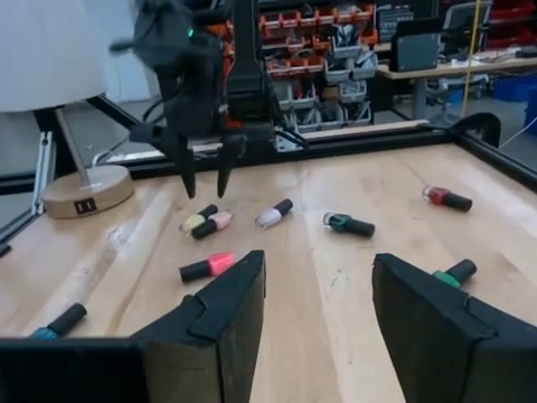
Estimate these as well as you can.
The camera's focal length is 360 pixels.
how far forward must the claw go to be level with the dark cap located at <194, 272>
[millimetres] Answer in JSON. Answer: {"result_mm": 229}
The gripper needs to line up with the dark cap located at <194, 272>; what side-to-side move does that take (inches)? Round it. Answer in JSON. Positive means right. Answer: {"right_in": -4}
